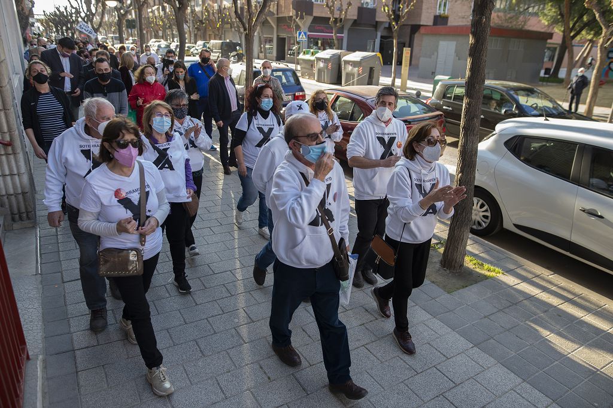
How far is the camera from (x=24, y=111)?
5074mm

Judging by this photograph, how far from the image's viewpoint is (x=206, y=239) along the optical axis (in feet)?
18.9

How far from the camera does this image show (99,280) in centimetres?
388

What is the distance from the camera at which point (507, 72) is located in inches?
1164

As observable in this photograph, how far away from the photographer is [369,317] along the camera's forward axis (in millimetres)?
4262

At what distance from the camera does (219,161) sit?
9500 millimetres

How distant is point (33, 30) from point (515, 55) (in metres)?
45.4

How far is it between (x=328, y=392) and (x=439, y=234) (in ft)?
11.9

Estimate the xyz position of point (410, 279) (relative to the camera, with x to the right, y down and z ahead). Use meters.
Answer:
(0.86, 0.62, 3.72)

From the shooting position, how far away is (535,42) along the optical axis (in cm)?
2961

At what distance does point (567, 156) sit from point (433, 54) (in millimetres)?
27038

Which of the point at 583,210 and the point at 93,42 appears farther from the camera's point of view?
the point at 93,42

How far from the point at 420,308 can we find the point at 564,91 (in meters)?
26.2

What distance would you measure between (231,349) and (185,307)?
0.79 m

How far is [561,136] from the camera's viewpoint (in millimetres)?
5383

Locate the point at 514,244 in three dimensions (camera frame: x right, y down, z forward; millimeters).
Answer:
(2909, 573, 6336)

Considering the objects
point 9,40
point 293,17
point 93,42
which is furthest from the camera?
point 293,17

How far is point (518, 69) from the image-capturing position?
97.6 ft

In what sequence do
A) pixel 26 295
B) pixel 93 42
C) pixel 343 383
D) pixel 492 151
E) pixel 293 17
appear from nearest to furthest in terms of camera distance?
pixel 343 383 < pixel 26 295 < pixel 492 151 < pixel 93 42 < pixel 293 17

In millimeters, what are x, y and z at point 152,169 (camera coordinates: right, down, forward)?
(-1106, -252, 3264)

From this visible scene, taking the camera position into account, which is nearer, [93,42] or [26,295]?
[26,295]

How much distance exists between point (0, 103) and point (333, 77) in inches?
886

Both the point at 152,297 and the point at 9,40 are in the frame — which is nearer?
the point at 152,297
